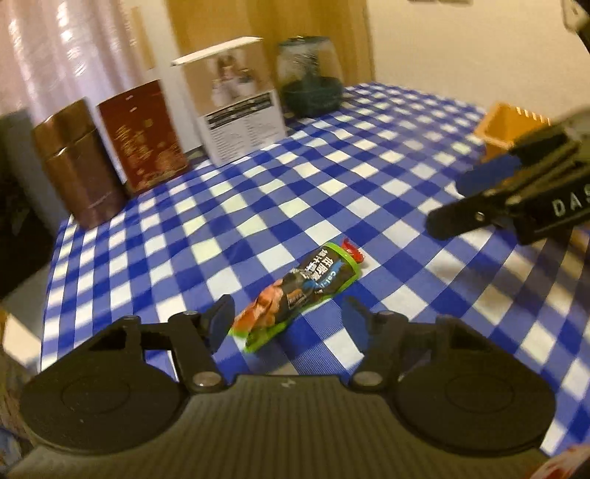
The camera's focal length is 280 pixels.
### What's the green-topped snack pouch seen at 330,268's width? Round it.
3 centimetres

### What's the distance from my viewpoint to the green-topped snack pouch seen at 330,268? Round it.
21 centimetres

